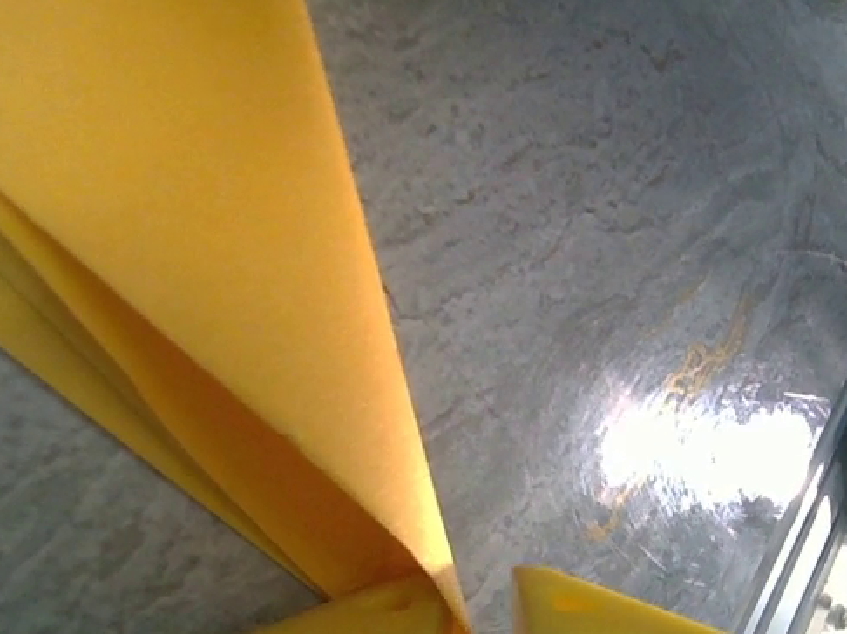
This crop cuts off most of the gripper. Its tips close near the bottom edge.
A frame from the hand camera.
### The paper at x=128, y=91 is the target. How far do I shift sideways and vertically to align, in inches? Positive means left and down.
[+1.2, -2.6]

